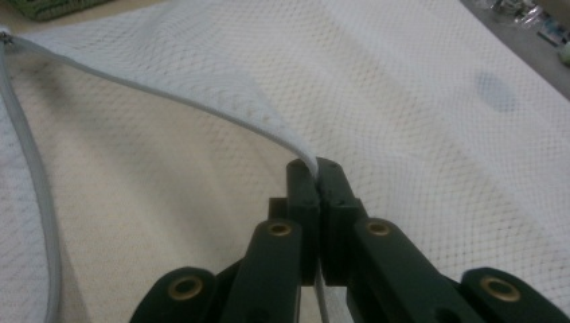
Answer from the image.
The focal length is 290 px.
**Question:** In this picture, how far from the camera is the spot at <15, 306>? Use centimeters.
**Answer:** around 13.4 cm

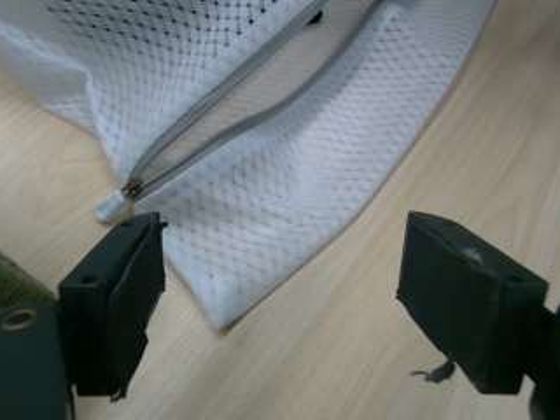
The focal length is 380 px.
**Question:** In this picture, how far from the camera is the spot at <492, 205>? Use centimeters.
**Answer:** around 20.0 cm

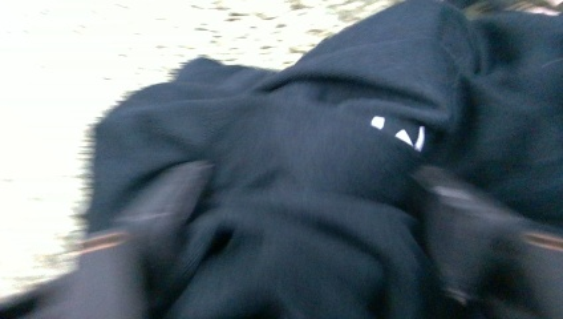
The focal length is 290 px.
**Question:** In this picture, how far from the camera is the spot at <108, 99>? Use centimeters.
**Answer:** around 13.6 cm

